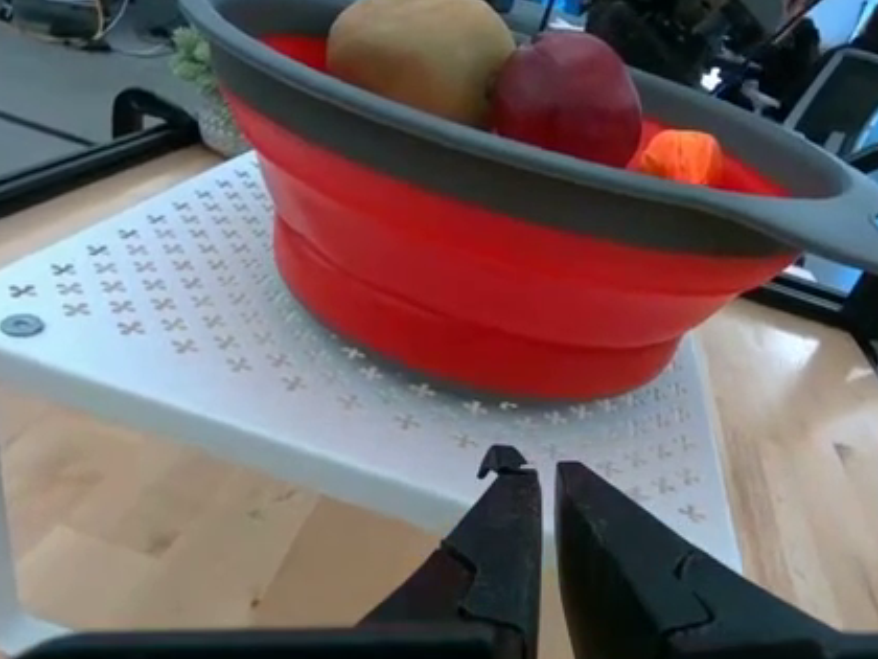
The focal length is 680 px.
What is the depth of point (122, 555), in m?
0.29
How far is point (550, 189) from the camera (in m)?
0.13
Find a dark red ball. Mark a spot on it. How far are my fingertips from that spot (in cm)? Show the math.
Where the fingertips would meet: pixel (542, 485), depth ~ 11.0 cm
Dark red ball: pixel (569, 93), depth ~ 19.8 cm
Ahead = object depth - fingertip depth = 19.8 - 11.0 = 8.8 cm
Right of the fingertips ~ 1.6 cm
Down from the fingertips ~ -9.9 cm
Straight-line distance = sqrt(ahead**2 + right**2 + down**2) = sqrt(8.8**2 + 1.6**2 + (-9.9)**2) = 13.3 cm
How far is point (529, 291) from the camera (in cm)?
15.8
